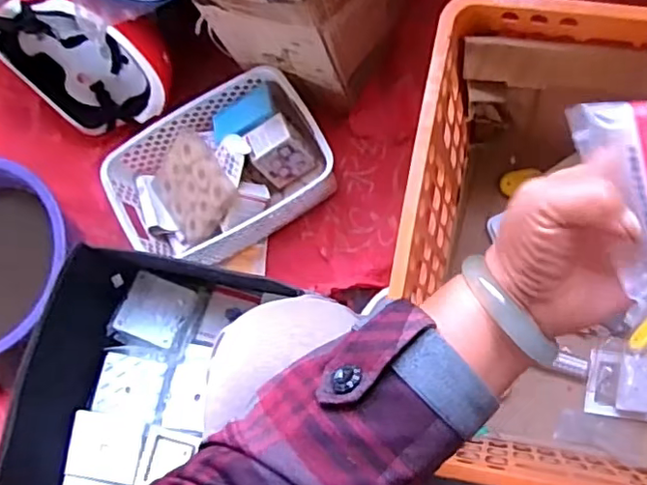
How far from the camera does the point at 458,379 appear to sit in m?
0.282

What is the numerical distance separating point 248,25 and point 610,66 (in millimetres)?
444

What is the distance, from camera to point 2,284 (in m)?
1.081

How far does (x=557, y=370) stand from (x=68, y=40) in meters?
0.845

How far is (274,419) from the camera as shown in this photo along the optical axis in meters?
0.308

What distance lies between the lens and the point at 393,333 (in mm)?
296

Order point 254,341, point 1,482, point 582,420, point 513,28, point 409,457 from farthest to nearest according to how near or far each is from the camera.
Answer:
point 1,482
point 582,420
point 513,28
point 254,341
point 409,457

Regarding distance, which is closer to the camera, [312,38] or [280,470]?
[280,470]

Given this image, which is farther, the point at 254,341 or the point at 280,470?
the point at 254,341

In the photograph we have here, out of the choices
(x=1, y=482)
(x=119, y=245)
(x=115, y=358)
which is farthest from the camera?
(x=119, y=245)

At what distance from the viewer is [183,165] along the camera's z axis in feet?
2.950

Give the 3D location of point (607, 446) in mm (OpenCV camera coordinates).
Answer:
(367, 264, 664)

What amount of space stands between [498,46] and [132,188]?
566mm

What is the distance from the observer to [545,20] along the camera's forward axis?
58.3cm

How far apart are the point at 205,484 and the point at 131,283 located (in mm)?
613

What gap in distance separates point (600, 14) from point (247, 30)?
438 mm

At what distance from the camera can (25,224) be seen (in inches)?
43.33

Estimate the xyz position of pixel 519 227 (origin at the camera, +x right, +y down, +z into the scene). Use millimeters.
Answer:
(97, -7, 273)

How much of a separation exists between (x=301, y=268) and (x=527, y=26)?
45.1 cm

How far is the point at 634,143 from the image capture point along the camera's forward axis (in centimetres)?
25.5

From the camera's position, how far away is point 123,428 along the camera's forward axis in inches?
32.78

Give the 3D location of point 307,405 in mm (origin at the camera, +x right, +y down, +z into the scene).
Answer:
(-7, 87, 304)
